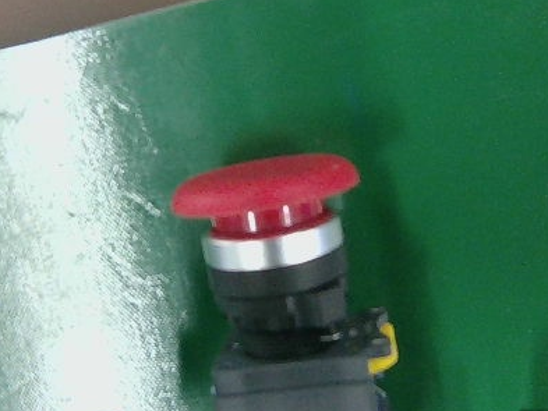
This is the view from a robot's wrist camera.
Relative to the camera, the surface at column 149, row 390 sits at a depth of one hundred sixty-five millimetres.
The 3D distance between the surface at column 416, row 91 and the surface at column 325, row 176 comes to thirty-five millimetres.
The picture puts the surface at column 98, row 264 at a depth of one hundred sixty-two millimetres.
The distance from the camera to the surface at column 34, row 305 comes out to one hundred sixty-five millimetres.
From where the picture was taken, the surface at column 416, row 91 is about one hundred forty-eight millimetres away.
